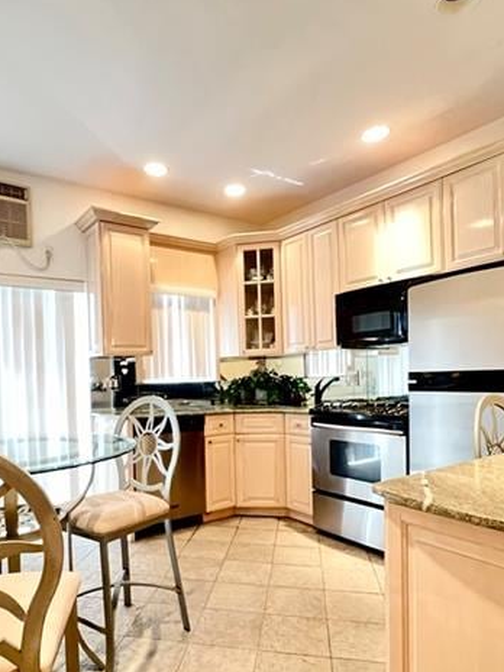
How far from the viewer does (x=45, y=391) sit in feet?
10.8

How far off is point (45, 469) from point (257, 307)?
9.53 ft

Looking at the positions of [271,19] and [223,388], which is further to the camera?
[223,388]

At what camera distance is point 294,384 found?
13.4 feet

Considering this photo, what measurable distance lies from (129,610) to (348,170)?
3.35 metres

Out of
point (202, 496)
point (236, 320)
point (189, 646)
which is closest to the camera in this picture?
point (189, 646)

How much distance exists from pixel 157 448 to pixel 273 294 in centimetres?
221

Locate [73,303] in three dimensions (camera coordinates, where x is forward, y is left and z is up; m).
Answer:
(3.51, 1.47, 0.24)

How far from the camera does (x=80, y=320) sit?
3.53 metres

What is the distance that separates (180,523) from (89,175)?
109 inches

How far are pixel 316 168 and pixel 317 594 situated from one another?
2933mm

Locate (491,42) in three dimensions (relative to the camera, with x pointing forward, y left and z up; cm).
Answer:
(239, -109, 134)

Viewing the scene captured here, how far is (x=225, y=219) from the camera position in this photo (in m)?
4.50

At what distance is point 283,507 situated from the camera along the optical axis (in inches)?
136

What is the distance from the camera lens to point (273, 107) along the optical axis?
273 cm

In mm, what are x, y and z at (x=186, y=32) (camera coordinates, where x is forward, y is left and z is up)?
(2095, 311, 1311)

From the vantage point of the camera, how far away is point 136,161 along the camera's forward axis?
3.25 meters

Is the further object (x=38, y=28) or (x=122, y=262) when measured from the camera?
(x=122, y=262)

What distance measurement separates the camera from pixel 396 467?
274cm

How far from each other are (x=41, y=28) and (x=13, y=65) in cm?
32

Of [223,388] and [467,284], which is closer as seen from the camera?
[467,284]

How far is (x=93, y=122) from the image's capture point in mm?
2710

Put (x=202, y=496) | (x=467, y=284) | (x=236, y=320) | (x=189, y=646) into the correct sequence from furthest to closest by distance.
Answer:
1. (x=236, y=320)
2. (x=202, y=496)
3. (x=467, y=284)
4. (x=189, y=646)
